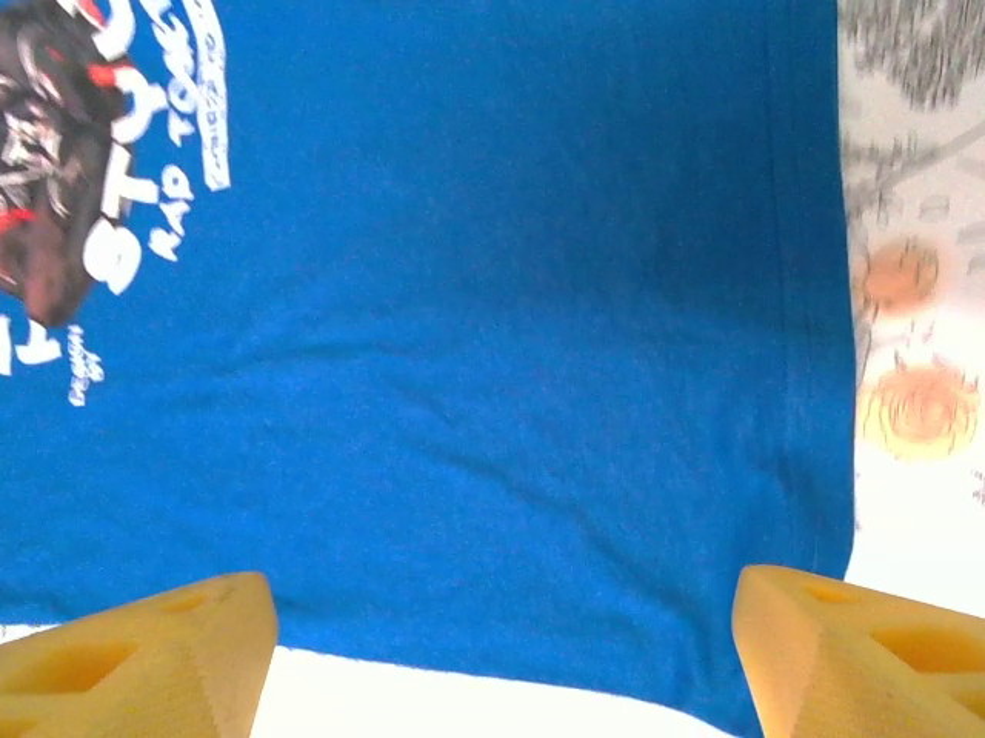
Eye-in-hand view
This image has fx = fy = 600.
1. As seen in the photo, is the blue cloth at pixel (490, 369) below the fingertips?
no
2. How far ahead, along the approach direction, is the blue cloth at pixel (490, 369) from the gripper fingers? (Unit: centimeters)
11.8 centimeters
